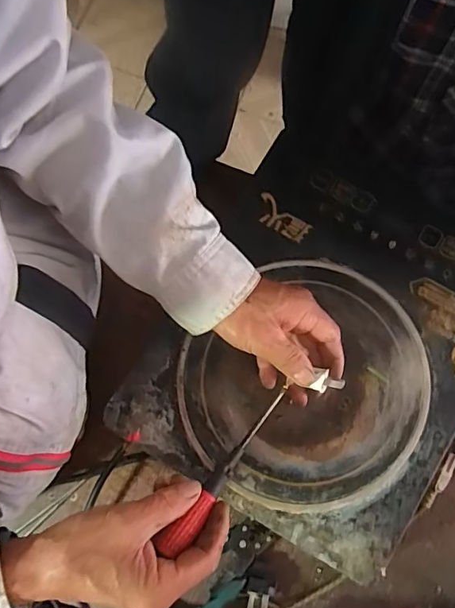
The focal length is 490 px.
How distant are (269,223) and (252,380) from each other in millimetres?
170

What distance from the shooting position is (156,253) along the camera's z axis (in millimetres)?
374

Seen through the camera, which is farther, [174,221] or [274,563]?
[274,563]

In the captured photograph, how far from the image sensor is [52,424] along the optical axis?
412mm

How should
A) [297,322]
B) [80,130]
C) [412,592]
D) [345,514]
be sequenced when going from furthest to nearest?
1. [412,592]
2. [345,514]
3. [297,322]
4. [80,130]

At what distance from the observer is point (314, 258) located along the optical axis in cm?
51.8

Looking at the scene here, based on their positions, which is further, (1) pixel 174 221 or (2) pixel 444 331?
(2) pixel 444 331

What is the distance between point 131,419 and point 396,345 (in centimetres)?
27.8

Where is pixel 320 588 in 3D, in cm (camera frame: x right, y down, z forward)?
(9.9, 30.4, 48.5)

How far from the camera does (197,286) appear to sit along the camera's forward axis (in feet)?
1.231

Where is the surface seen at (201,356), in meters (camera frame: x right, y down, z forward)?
(-0.026, 0.055, 0.499)

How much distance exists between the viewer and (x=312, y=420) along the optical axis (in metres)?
0.468

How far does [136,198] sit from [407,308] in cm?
29.3

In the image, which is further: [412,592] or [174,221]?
[412,592]

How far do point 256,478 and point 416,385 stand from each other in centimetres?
18.4

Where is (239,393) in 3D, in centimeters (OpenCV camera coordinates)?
(1.2, 9.0, 48.3)

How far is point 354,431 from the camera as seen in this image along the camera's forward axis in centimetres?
46.2

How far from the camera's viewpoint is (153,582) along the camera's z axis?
30.0cm

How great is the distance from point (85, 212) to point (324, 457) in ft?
0.999

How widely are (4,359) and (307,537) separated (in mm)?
311

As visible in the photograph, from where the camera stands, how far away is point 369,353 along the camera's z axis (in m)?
0.481

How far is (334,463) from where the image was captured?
17.93 inches

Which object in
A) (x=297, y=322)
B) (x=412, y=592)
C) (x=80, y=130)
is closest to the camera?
(x=80, y=130)
